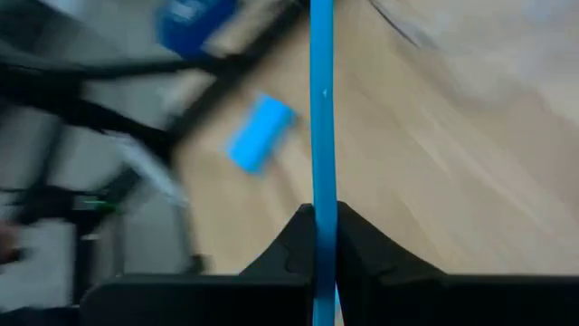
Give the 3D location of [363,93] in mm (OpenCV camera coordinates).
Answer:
(83, -83, 335)

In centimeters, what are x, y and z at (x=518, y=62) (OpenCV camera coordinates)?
(20.0, -9.1, 25.4)

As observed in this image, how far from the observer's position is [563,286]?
0.113ft

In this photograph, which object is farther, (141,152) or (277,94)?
(141,152)

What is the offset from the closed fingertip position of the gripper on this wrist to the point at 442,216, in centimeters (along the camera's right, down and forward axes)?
(11.9, 2.5, 13.9)

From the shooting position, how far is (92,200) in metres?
0.583

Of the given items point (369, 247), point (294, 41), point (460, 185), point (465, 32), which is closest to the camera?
point (369, 247)

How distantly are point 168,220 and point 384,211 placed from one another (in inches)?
13.68

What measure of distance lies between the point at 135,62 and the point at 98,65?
0.153 feet

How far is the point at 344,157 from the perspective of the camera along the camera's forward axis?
0.322 m

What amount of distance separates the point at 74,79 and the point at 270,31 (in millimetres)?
279

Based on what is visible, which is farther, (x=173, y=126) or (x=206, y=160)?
(x=173, y=126)

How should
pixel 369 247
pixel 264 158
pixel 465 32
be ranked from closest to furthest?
pixel 369 247, pixel 465 32, pixel 264 158

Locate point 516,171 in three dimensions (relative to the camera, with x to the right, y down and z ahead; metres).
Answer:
(0.178, 0.004, 0.229)

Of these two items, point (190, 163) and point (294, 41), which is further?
point (190, 163)

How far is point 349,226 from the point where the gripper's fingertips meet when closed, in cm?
2.6

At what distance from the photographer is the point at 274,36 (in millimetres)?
448

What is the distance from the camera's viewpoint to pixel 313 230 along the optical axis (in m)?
0.082

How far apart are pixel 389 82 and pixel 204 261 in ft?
1.055

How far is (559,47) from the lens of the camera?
9.44 inches

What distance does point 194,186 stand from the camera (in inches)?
17.88

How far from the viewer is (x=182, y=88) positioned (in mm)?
542

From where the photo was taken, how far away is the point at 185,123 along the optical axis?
50.8 cm

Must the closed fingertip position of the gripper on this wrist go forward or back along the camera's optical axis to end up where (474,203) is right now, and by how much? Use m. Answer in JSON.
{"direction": "forward", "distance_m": 0.129}

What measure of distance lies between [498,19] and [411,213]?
0.203 metres

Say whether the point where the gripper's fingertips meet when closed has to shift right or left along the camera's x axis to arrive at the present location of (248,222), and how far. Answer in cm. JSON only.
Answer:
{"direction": "left", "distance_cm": 6.5}

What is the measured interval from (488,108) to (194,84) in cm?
44.9
